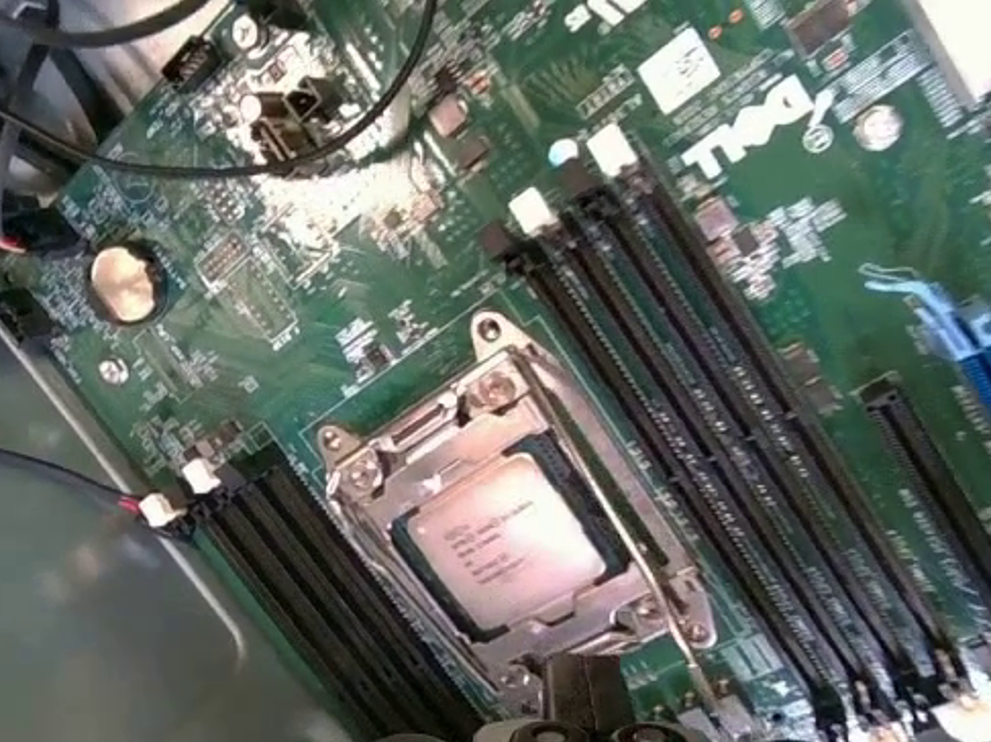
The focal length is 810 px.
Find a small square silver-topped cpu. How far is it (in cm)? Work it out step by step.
Location: (502, 539)
Opposite edges: (463, 484), (549, 607)
Apparent span = sqrt((549 - 463)**2 + (607 - 484)**2) = 150 px
Real span ~ 4.0 cm
Depth = focal length * real span / apparent span = 810 * 4.0 / 150 = 21.6 cm
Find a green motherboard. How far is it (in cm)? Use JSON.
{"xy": [781, 107], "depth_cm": 16.3}
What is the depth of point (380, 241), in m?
0.197
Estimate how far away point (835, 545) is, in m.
0.189
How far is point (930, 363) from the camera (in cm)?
17.3
